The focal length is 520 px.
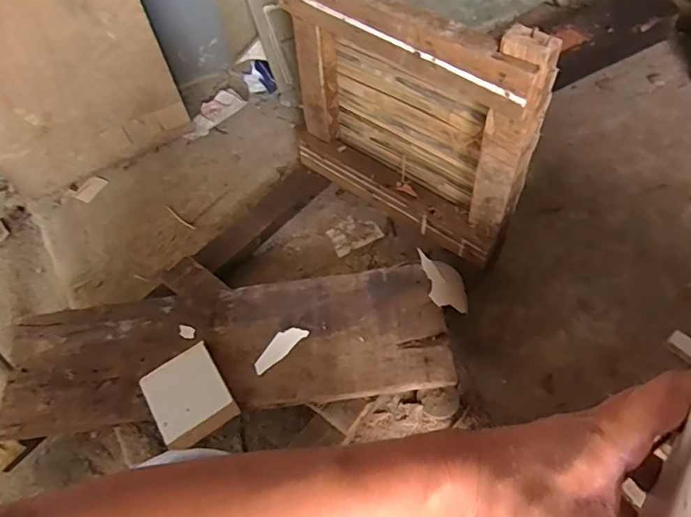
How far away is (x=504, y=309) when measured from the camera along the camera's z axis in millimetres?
889

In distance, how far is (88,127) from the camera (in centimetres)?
102.6

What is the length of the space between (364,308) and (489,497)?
542 millimetres

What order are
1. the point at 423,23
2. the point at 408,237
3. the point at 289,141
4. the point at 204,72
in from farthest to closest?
1. the point at 204,72
2. the point at 289,141
3. the point at 408,237
4. the point at 423,23

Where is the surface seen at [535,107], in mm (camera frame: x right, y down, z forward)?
(232, -186, 631)

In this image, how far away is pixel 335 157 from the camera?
96.9 centimetres

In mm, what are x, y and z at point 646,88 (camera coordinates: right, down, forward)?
(701, -397, 1202)

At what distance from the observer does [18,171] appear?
0.993 meters

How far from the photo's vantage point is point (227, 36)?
116.1cm

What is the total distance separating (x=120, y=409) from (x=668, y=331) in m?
0.855

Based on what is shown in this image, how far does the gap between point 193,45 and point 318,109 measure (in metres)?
0.468

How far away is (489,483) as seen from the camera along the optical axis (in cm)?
24.3

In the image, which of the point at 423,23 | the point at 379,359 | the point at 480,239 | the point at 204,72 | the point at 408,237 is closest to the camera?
the point at 423,23

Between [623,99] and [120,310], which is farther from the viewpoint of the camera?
[623,99]

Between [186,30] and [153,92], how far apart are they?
0.212 metres

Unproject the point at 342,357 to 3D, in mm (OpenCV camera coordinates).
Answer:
(-5, 142, 749)

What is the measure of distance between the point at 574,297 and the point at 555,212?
0.182 m

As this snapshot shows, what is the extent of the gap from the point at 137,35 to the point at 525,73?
769 millimetres

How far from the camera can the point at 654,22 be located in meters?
1.232

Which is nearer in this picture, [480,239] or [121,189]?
[480,239]

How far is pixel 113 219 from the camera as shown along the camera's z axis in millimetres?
1021

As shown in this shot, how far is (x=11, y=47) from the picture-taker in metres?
0.872

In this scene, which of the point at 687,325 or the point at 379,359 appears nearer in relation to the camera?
the point at 379,359
